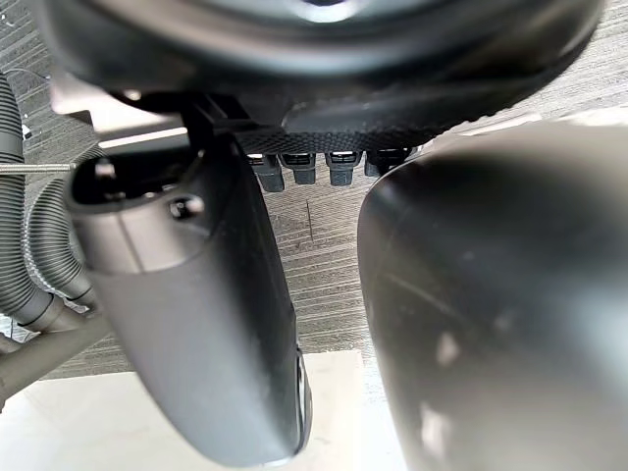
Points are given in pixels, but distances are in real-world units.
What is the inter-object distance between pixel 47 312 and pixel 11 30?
77.2cm

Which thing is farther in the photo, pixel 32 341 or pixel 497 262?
pixel 32 341

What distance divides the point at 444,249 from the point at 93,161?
7.0 cm

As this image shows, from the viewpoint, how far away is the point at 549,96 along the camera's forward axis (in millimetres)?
523

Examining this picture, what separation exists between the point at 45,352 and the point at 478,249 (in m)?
0.476

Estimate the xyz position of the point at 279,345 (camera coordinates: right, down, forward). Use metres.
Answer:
(-0.008, 0.022, 0.063)

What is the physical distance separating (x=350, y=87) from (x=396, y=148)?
0.057 m

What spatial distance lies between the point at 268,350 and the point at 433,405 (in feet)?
0.117

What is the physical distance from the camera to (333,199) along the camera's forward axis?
639 millimetres

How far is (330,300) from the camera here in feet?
2.289

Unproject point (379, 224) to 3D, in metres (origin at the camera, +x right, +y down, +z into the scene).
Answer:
(0.019, -0.005, 0.093)

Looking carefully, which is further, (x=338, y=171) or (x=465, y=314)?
(x=338, y=171)

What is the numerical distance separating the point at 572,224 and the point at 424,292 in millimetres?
31

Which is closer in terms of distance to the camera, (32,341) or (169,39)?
(169,39)

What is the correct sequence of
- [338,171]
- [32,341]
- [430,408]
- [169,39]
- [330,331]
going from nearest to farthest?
[169,39] → [430,408] → [338,171] → [32,341] → [330,331]

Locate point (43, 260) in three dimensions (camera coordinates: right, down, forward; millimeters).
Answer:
(-340, 25, 365)

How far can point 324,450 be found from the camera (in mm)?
451

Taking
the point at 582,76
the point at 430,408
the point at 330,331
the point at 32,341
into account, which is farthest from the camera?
the point at 330,331

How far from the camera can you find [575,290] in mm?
50

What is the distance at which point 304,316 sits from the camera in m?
0.719

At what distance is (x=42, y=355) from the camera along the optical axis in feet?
1.130

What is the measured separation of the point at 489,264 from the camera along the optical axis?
6.0 cm

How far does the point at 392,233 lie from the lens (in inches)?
3.30
